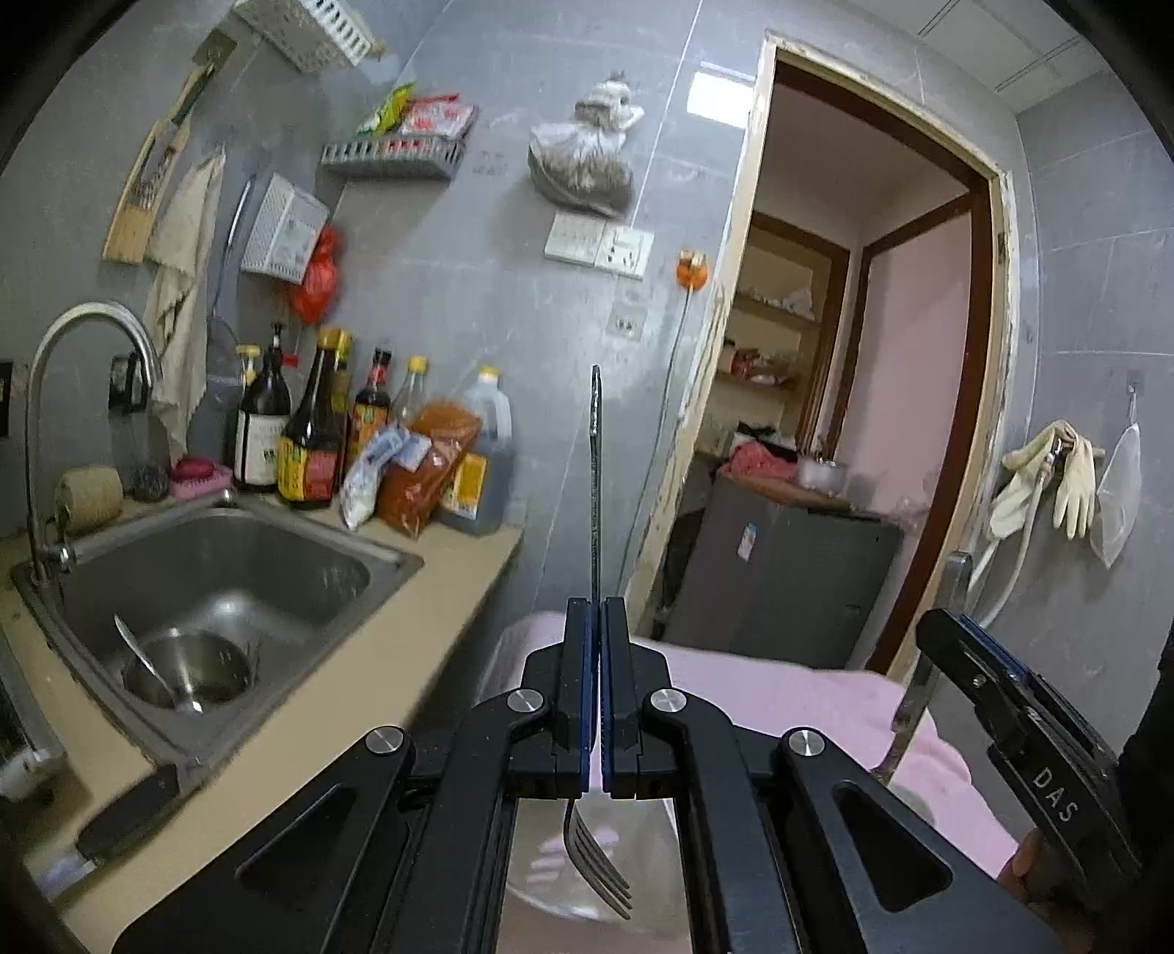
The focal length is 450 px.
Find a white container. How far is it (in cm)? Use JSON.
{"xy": [475, 498], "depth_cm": 65.6}
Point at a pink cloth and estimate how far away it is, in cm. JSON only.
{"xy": [764, 697], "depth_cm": 40.8}
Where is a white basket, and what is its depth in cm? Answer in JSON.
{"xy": [291, 220], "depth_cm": 48.7}
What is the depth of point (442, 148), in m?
0.555
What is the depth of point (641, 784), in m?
0.066
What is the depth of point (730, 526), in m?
1.362
